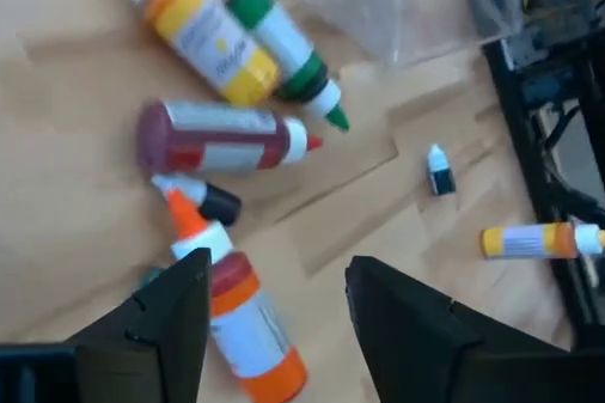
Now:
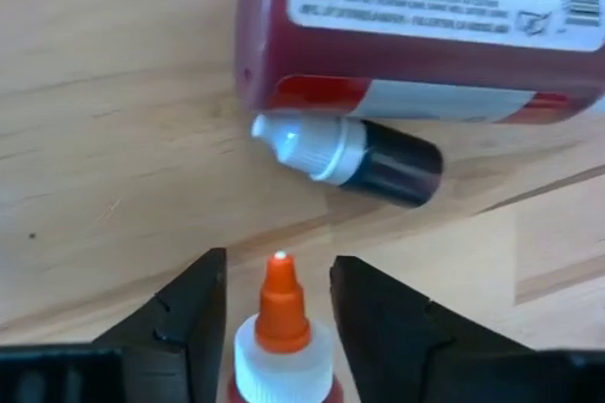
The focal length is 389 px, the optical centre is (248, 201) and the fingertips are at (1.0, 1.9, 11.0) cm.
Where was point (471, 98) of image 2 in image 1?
[241, 155]
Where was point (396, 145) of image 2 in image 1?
[218, 191]
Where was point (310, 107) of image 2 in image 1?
[180, 168]
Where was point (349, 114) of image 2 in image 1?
[198, 169]
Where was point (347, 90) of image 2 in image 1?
[197, 157]
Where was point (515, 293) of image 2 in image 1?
[305, 270]
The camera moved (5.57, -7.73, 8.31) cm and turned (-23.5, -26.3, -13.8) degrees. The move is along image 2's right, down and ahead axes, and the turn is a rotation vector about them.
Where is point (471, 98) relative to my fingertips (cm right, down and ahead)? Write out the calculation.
Same point in image 1: (241, 155)
Lens distortion: small
Corrected for the turn = (241, 155) rotated by (23.5, 26.3, 13.8) degrees = (487, -20)
Shift in y = -20 - 98 = -118 px
Pixels from centre = -20 - 201 = -221 px
Depth = (focal length × move down - pixels from centre × move ahead) / shift = (389 × (-7.73) - (-221) × 8.31) / (-118) = (-3006.97 - (-1836.51)) / (-118) = -1170.46 / (-118) = 9.9 cm
Right of the camera = (x - centre x) × depth / focal length = (471 - 248) × 9.9 / 389 = 5.7 cm
Down from the camera = (y - centre y) × depth / focal length = (98 - 201) × 9.9 / 389 = -2.6 cm
From the fingertips = (right, down, depth) - fingertips = (5.7, -2.6, 9.9) - (1.0, 1.9, 11.0) = (4.7, -4.5, -1.1) cm
Would the fingertips close on that exact spot? no
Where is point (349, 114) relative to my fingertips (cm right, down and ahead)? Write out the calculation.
Same point in image 1: (198, 169)
Lens distortion: small
Corrected for the turn = (198, 169) rotated by (23.5, 26.3, 13.8) degrees = (423, -6)
Shift in y = -6 - 114 = -120 px
Pixels from centre = -6 - 201 = -207 px
Depth = (focal length × move down - pixels from centre × move ahead) / shift = (389 × (-7.73) - (-207) × 8.31) / (-120) = (-3006.97 - (-1720.17)) / (-120) = -1286.8 / (-120) = 10.7 cm
Right of the camera = (x - centre x) × depth / focal length = (349 - 248) × 10.7 / 389 = 2.8 cm
Down from the camera = (y - centre y) × depth / focal length = (114 - 201) × 10.7 / 389 = -2.4 cm
From the fingertips = (right, down, depth) - fingertips = (2.8, -2.4, 10.7) - (1.0, 1.9, 11.0) = (1.8, -4.3, -0.3) cm
Would the fingertips close on that exact spot? no
